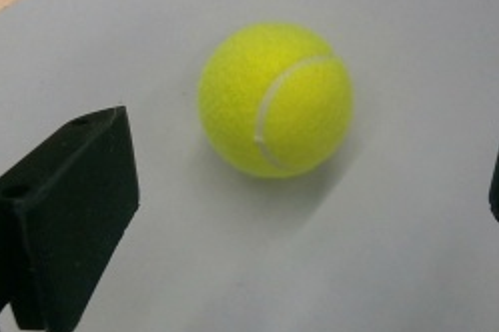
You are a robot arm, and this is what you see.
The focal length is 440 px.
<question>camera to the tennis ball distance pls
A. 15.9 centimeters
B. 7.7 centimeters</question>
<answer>A</answer>
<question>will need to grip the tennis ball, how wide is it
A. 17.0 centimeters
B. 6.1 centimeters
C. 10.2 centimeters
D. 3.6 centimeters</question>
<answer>B</answer>
